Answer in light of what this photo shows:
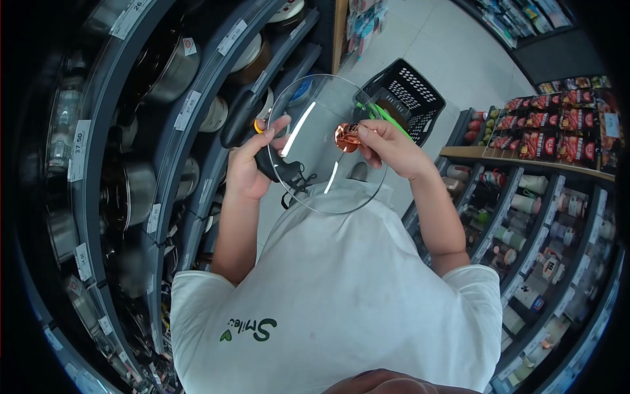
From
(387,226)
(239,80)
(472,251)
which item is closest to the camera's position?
(387,226)

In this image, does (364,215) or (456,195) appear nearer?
(364,215)

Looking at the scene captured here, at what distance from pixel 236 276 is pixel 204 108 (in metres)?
0.393

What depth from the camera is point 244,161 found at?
0.881 ft

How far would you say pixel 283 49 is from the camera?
1.881 ft

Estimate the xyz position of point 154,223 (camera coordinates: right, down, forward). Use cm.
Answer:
(-47.9, 7.2, 42.3)

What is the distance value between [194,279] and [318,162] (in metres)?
1.341

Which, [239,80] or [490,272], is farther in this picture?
[239,80]

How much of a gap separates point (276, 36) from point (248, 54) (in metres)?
0.142

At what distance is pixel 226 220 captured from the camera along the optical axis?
1.016ft

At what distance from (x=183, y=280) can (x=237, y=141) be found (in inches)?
9.62

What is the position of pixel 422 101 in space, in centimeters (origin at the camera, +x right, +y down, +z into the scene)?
(61.5, -59.4, 103.1)

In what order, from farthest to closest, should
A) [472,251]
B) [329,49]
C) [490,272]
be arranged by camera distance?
1. [329,49]
2. [472,251]
3. [490,272]

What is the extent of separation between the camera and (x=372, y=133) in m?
0.270

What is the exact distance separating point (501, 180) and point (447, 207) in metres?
0.830

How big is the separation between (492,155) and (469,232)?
1.439 ft

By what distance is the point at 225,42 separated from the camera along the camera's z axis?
12.56 inches

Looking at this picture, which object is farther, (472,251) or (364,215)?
(472,251)

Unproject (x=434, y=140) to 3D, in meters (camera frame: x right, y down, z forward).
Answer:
(0.873, -0.451, 1.361)

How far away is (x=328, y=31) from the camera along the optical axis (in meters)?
0.722

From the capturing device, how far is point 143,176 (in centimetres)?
36.3

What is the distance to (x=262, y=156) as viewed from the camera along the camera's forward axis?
29.7cm

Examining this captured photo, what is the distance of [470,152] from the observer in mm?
1002
